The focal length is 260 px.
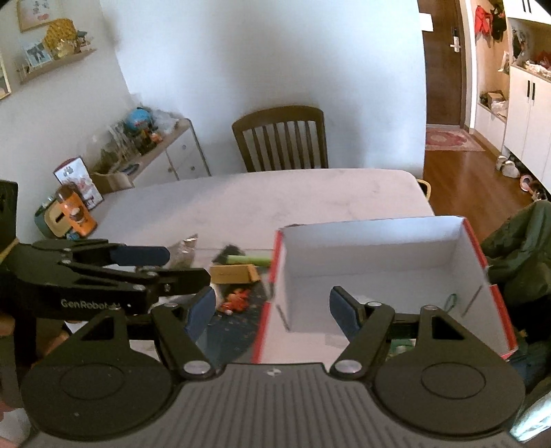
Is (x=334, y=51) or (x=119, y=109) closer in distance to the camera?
(x=334, y=51)

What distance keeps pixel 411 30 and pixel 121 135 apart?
155.7cm

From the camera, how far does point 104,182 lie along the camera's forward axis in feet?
3.021

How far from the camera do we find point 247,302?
40.2 cm

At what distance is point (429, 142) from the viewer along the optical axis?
2.142m

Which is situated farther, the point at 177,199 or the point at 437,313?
the point at 177,199

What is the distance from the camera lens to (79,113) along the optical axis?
89.1 cm

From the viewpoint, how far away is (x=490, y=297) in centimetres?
20.8

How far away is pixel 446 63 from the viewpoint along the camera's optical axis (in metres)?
1.841

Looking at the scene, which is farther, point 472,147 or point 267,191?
point 472,147

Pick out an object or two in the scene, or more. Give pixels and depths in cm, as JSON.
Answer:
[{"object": "wooden chair", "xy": [281, 138], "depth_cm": 124.4}, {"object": "dark patterned cloth", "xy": [234, 331], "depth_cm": 36.6}, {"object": "green tube", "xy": [250, 258], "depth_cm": 44.7}, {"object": "yellow wooden block", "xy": [232, 274], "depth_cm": 41.3}, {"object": "orange container", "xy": [74, 215], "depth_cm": 65.6}]

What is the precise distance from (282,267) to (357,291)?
0.415 ft

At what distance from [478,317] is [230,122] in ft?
4.481

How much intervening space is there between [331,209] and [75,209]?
2.562ft

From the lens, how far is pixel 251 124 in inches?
46.09

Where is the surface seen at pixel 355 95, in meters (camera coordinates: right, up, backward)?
(0.398, 0.654, -1.079)

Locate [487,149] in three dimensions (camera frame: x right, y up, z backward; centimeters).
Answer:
(220.0, 82.8, -186.2)

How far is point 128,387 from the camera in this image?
0.043 metres
